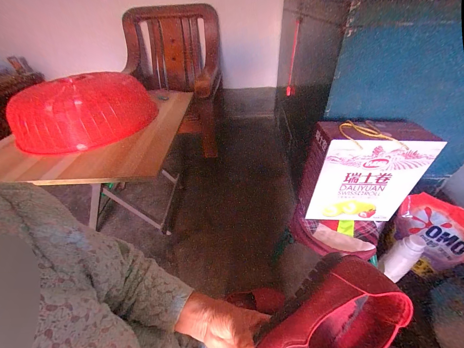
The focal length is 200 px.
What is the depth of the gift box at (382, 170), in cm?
61.5
